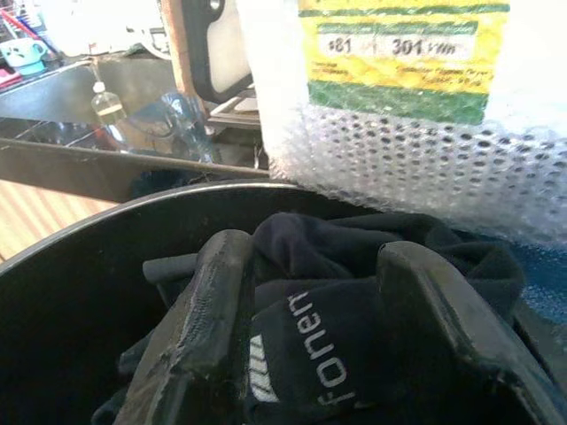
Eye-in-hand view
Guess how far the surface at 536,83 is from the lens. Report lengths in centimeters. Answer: About 13.5 centimeters
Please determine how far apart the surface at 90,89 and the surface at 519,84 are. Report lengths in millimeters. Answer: About 943 millimeters
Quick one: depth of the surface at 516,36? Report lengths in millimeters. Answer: About 128 millimeters
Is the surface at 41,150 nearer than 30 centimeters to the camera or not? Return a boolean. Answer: False
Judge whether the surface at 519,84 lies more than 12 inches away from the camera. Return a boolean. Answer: False
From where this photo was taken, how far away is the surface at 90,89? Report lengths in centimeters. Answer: About 85.9 centimeters
